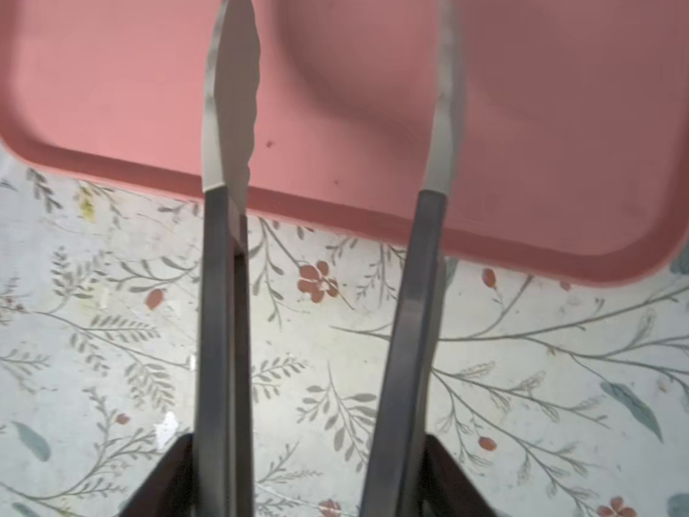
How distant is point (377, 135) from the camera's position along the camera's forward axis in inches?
6.96

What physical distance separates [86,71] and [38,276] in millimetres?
97

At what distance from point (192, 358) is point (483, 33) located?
18.9 centimetres

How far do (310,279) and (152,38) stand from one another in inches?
4.94

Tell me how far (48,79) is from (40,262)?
0.271 feet

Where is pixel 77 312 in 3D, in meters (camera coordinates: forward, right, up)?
(0.194, -0.133, -0.025)

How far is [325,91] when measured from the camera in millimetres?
174

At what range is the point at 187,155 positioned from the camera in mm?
180

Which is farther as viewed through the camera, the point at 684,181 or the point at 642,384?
the point at 642,384

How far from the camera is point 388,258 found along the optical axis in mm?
187

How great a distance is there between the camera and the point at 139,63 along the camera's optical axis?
0.572 feet

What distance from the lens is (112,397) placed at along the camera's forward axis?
19.9 centimetres

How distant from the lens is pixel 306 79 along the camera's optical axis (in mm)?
174

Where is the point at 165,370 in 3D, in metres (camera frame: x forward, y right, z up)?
(0.196, -0.088, -0.050)

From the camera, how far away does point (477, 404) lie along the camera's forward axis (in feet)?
0.641

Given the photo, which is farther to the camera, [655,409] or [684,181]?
[655,409]

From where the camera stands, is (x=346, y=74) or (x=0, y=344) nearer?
(x=346, y=74)

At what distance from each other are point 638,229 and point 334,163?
0.130 meters

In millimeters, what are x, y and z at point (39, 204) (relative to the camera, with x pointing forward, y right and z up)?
(187, -150, 25)

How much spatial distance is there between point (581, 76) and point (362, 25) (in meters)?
0.093

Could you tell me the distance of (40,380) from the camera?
0.652ft
